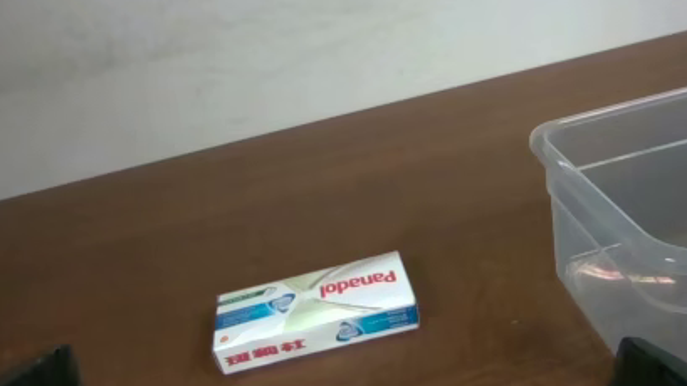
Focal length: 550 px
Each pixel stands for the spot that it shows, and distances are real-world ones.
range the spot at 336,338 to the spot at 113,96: 418 millimeters.
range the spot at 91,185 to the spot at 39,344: 267 millimeters.
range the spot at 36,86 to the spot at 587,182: 566 millimeters.
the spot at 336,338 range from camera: 328 millimeters.
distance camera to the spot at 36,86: 586 millimeters.
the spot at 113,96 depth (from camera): 602 millimeters.
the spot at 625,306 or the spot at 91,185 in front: The spot at 625,306.
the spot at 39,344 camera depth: 401 millimeters.
